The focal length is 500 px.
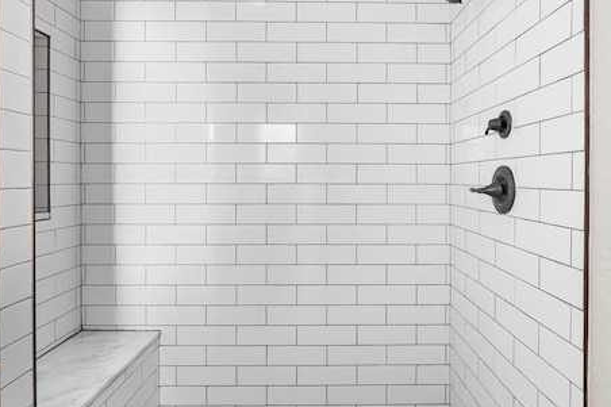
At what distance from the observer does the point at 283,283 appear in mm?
2519

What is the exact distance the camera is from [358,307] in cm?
251

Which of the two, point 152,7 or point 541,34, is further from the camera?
point 152,7

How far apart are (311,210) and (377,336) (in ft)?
2.31

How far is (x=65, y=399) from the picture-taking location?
1864 mm

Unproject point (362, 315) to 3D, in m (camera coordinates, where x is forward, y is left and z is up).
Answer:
(2.51, -0.29, -0.56)

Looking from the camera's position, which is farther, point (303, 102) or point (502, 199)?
point (303, 102)

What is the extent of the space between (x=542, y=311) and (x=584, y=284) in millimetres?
266

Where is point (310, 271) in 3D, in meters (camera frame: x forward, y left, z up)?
(2.51, -0.03, -0.33)

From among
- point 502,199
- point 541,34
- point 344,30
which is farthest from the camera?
point 344,30

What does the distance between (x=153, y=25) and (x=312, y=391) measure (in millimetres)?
1967

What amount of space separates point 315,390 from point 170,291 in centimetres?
87

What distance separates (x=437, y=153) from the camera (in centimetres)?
247

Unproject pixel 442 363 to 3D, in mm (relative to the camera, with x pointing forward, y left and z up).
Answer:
(2503, -684, -792)

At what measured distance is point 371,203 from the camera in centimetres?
249

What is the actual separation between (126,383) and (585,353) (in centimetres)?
178

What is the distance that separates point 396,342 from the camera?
2.50m

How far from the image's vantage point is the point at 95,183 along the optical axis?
8.31 ft

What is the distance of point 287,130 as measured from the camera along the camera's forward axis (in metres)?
2.48

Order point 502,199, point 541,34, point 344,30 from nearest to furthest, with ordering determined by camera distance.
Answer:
point 541,34
point 502,199
point 344,30

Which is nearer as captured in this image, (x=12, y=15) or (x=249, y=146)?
(x=12, y=15)

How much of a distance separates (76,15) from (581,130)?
91.3 inches

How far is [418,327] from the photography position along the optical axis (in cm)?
250
